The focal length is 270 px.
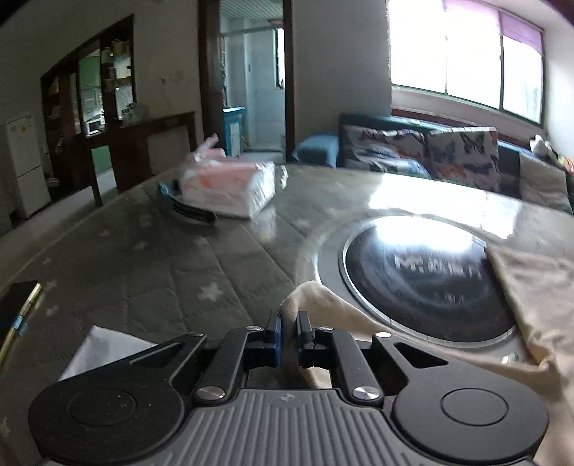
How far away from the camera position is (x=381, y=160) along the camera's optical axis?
158.9 centimetres

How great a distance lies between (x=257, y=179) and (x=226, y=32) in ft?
14.27

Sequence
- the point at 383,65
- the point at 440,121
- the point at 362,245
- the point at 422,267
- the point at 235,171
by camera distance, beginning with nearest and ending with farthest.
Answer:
the point at 422,267, the point at 362,245, the point at 235,171, the point at 383,65, the point at 440,121

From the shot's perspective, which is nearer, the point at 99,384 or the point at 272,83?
the point at 99,384

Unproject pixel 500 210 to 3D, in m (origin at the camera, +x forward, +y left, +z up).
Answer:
(0.420, -0.444, 0.088)

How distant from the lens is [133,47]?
1.84 meters

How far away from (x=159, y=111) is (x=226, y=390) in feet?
9.55

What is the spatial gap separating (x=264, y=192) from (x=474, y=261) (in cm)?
31.8

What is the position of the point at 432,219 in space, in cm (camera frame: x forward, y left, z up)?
(37.8, -23.1, 5.3)

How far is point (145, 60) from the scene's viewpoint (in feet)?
6.30

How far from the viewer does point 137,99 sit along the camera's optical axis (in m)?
2.18

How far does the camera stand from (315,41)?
1.60 meters

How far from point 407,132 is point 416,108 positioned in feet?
2.79

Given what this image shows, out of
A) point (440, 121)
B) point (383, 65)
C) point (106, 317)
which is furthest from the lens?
point (440, 121)

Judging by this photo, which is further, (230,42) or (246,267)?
(230,42)

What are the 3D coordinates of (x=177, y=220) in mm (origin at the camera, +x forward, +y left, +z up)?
(378, 167, 48)

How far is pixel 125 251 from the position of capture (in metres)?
0.31

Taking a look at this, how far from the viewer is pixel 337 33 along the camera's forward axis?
5.006 feet

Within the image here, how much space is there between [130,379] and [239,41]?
15.389ft

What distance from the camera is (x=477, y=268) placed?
0.27 m

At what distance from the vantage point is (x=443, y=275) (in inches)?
10.35

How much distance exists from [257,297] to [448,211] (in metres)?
0.36

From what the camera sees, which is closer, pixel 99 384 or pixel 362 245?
pixel 99 384
